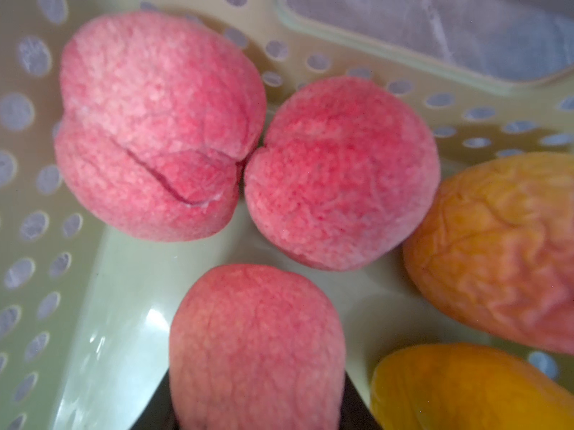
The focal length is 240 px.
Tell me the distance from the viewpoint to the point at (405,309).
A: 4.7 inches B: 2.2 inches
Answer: A
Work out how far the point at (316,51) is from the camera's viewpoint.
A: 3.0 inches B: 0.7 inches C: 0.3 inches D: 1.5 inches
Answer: A
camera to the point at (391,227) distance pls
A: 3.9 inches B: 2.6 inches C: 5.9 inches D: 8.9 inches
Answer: B
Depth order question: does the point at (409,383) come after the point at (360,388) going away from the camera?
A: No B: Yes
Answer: A
